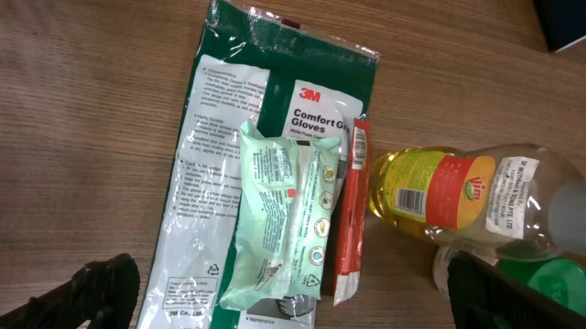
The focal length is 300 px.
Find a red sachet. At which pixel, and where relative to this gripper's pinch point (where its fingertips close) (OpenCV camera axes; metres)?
(352, 210), offset (0.047, 0.002, 0.137)

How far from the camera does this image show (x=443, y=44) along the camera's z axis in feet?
0.89

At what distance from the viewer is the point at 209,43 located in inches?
8.36

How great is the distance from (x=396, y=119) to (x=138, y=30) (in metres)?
0.21

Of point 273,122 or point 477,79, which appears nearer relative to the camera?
point 273,122

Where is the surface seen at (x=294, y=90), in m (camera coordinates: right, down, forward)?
(0.000, -0.056, 0.222)

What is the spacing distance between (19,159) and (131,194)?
0.07 m

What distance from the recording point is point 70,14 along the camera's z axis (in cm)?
20.1

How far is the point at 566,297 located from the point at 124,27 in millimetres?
357

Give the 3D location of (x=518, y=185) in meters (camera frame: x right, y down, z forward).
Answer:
(0.108, 0.009, 0.141)

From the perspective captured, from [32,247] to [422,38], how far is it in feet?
1.13

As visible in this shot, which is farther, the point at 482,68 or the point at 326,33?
the point at 482,68

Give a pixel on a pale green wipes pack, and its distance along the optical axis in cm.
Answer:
(285,219), 19.1 cm

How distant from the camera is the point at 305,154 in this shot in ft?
0.67

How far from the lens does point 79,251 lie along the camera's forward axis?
0.20 m

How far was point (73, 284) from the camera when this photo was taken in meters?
0.07

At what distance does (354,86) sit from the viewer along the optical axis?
0.24m

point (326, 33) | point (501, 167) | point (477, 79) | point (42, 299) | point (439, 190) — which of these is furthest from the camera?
point (477, 79)

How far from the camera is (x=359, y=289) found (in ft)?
0.83
